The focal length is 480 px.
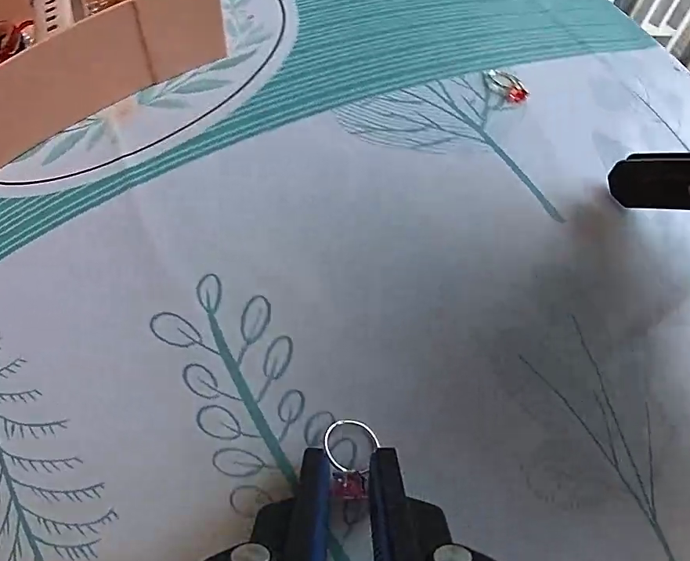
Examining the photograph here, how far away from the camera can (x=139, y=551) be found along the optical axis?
11.2 centimetres

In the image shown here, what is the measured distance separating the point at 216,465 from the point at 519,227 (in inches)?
5.20

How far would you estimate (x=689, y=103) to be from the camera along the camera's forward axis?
0.233 m

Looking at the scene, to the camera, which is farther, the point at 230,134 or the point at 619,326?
the point at 230,134

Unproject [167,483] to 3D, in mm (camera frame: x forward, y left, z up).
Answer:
(122, 51, -57)

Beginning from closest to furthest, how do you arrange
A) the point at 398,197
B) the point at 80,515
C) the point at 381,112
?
the point at 80,515, the point at 398,197, the point at 381,112

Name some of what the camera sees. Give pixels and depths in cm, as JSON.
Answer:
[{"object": "pink two-compartment box", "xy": [29, 78], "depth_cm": 15.0}, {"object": "red stone", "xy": [508, 85], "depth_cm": 21.0}, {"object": "pink stone", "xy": [349, 439], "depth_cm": 13.2}]

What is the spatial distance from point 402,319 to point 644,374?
0.092 metres

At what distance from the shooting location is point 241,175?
0.562 feet

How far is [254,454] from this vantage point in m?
0.128

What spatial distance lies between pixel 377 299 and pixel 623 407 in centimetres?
9.3

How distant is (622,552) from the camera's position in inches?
4.68

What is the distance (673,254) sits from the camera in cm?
17.4

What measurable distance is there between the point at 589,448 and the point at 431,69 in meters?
0.174

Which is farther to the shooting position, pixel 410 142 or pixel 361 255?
pixel 410 142

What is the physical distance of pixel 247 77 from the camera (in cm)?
19.8

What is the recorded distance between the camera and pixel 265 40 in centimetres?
21.2

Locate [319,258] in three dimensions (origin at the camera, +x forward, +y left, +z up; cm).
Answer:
(15.8, 0.8, 0.7)
